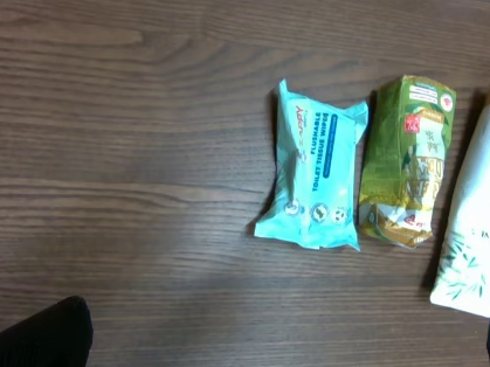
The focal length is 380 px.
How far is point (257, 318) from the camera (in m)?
0.295
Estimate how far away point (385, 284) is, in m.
0.324
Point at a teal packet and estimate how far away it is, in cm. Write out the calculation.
Pixel: (309, 217)
Edges: (305, 247), (329, 105)
Apparent span = √((329 - 305)² + (247 - 105)²) = 144 px
True span ≈ 11.0 cm
Distance = focal length · true span / apparent span = 380 · 11.0 / 144 = 29.0 cm
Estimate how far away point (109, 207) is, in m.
0.280
